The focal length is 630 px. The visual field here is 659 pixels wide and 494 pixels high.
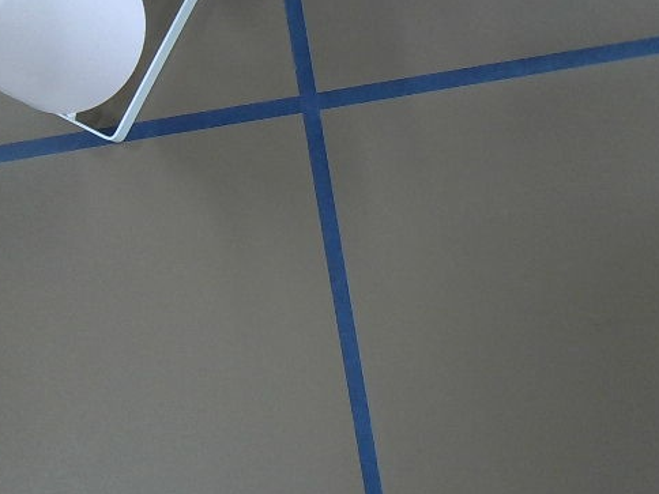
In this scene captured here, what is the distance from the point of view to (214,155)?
1.189ft

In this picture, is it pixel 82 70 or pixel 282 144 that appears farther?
pixel 282 144

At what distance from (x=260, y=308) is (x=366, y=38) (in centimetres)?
16.6

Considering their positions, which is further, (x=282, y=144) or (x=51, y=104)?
(x=282, y=144)

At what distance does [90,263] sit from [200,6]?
0.527 feet

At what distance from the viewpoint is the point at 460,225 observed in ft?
1.195

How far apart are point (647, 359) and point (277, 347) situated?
215mm

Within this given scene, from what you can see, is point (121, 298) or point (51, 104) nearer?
point (51, 104)

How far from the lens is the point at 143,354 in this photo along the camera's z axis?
370 mm

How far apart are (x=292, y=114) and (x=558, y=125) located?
153 millimetres

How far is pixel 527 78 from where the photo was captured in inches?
14.12

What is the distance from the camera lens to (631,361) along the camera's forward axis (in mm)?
368

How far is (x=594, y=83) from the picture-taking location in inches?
14.11

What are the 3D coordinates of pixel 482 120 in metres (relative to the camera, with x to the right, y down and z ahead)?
(0.088, -0.072, 0.360)

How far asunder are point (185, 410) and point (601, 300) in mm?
249

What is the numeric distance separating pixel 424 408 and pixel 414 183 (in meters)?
0.131

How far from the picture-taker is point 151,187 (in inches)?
14.31

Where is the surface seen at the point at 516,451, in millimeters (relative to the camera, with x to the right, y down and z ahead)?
(109, 119, 372)

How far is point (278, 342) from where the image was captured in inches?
14.53

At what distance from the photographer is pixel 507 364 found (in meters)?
0.369

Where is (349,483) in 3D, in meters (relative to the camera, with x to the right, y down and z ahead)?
(0.012, 0.138, 0.374)
